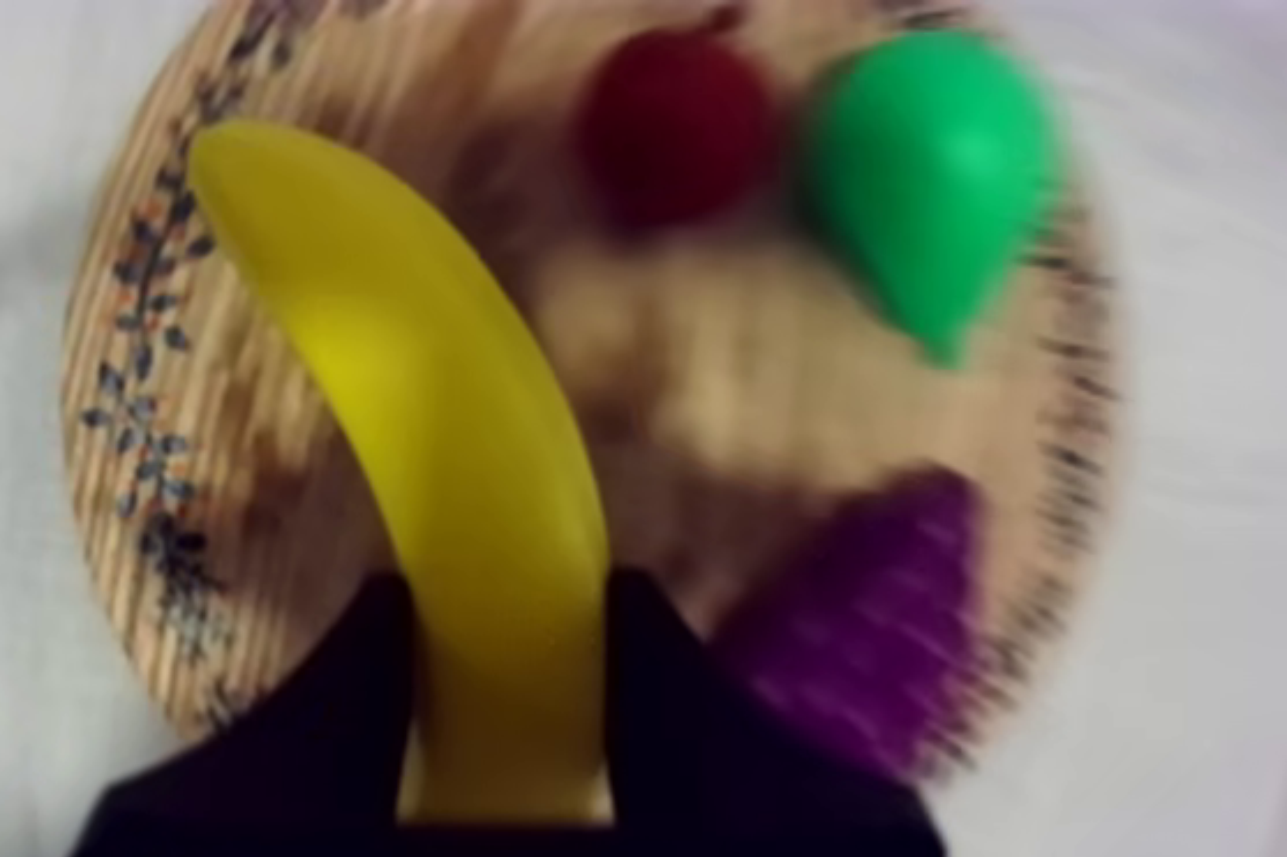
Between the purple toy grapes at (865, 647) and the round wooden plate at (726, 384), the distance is 8 centimeters.
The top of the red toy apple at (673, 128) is 4 centimeters above the work surface.
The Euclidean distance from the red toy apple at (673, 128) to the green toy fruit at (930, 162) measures 6 centimeters.
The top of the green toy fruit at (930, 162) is 6 centimeters above the work surface.
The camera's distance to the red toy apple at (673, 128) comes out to 18 centimeters.
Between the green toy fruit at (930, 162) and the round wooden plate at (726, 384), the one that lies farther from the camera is the round wooden plate.
